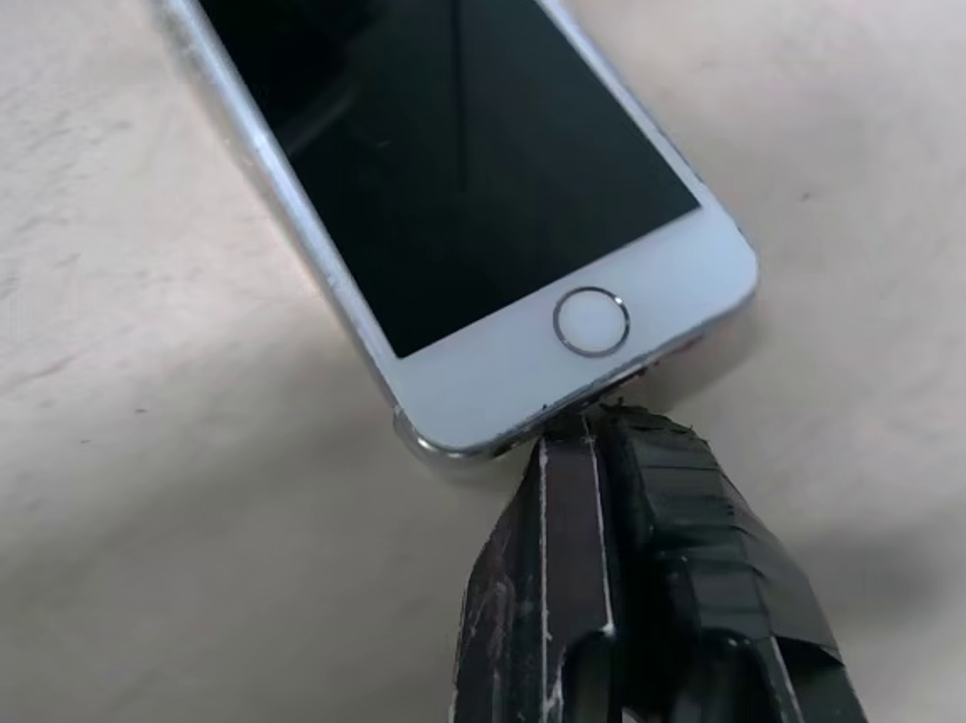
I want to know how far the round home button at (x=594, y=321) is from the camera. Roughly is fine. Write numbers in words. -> Four inches.
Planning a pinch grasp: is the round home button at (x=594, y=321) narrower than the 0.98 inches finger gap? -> Yes.
